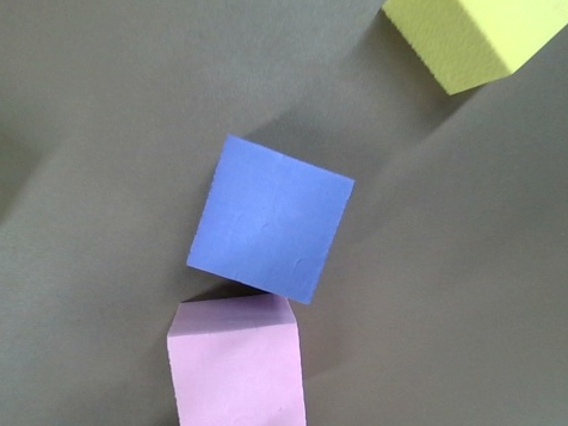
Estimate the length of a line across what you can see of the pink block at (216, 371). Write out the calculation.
True span: about 5.8 cm
Edge pixels: (172, 377), (299, 362)
Span in the image = sqrt((299 - 172)^2 + (377 - 362)^2) = 128 px
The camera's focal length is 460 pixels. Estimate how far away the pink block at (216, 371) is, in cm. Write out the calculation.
Distance = focal length * true span / span in the image = 460 * 5.8 / 128 = 20.8 cm
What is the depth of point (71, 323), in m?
0.270
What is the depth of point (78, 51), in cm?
23.9
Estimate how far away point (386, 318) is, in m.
0.278
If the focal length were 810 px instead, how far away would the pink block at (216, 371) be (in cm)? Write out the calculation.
Distance = focal length * true span / span in the image = 810 * 5.8 / 128 = 36.7 cm
